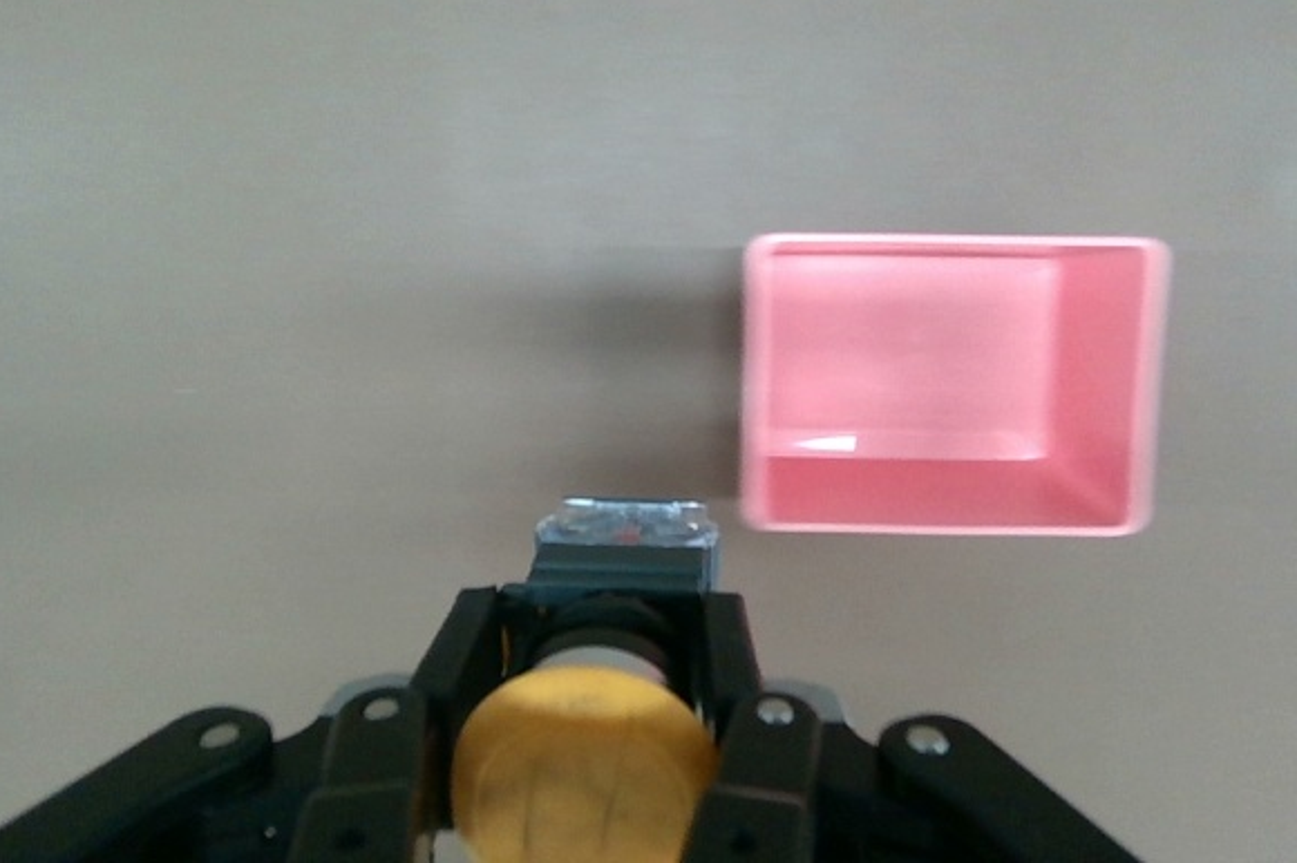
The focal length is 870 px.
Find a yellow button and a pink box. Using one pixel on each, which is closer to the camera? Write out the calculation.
Yellow button: at (584, 763), depth ≈ 11.4 cm
Pink box: at (942, 383), depth ≈ 37.7 cm
Comparison: 11.4 < 37.7
Closer to the camera: yellow button
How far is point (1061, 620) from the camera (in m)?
0.391
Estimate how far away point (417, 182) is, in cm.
37.6
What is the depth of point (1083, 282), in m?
0.347
